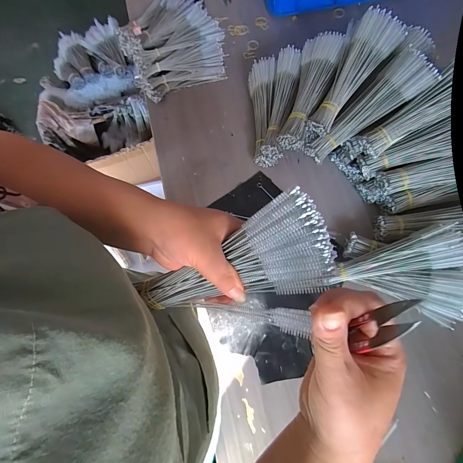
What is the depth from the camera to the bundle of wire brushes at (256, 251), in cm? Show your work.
Edge pixels: (149, 307), (315, 203)
Real size across the view ≈ 18.6 cm
Size in pixels = √((315 - 149)² + (307 - 203)²) = 196 px
Focal length ≈ 280 px
Distance = focal length · real size / size in pixels = 280 · 18.6 / 196 = 26.6 cm
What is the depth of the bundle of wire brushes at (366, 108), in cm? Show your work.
Edge pixels: (307, 155), (427, 59)
Real size across the view ≈ 29.4 cm
Size in pixels = √((427 - 307)² + (155 - 59)²) = 154 px
Distance = focal length · real size / size in pixels = 280 · 29.4 / 154 = 53.5 cm
